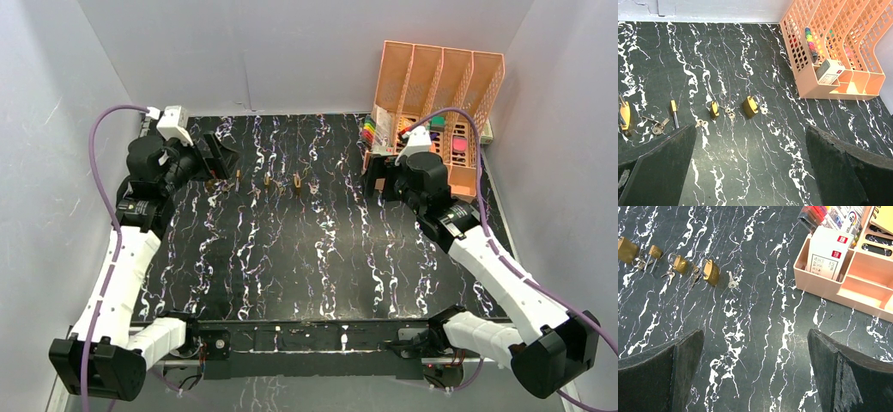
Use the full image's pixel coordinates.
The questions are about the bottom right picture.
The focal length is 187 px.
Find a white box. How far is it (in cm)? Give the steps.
Location: (827, 253)
Endpoints: (820, 275), (834, 229)
Span in the image = √((834 - 820)² + (275 - 229)²) = 48 px
Real span ≈ 7.7 cm
Depth = focal length × real span / span in the image = 187 × 7.7 / 48 = 30.0 cm
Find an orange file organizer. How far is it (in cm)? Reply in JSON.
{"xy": [882, 292], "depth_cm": 31.2}
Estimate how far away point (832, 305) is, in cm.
36.9
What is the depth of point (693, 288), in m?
0.444
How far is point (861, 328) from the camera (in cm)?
34.8
